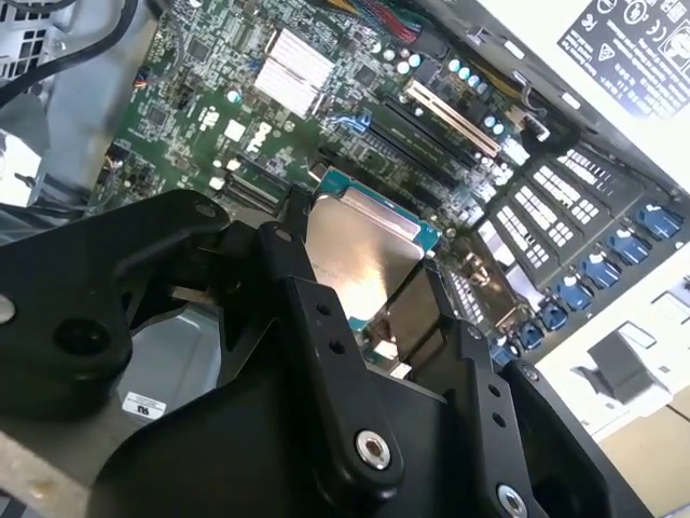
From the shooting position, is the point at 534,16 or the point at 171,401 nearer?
the point at 534,16

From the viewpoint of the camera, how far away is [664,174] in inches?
7.97

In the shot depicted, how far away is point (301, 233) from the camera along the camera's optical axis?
121 millimetres

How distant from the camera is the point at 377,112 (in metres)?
0.321

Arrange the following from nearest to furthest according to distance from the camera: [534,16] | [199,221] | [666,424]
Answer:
1. [199,221]
2. [534,16]
3. [666,424]

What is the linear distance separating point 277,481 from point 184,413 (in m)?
0.017

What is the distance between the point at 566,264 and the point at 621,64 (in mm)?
132

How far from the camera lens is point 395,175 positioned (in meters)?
0.347

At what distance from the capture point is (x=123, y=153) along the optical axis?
0.333 m

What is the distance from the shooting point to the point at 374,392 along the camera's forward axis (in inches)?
2.88

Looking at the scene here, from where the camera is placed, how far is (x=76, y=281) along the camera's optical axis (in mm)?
69

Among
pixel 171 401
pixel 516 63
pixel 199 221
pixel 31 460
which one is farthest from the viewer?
pixel 171 401

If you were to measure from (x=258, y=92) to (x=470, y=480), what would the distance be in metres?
0.301

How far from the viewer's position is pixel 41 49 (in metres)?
0.297

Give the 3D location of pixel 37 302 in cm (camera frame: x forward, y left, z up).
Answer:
(6.2, 4.5, -0.7)

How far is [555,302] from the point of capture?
10.91 inches

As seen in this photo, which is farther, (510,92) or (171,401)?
(171,401)

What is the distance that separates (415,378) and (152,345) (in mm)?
317

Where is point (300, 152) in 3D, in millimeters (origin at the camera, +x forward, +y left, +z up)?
(336, 35, 83)

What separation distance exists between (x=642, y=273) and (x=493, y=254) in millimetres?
115

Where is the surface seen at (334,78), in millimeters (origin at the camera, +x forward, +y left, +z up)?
(307, 7, 130)

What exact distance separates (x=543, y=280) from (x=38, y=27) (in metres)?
0.375

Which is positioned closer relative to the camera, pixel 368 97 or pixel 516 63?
pixel 516 63
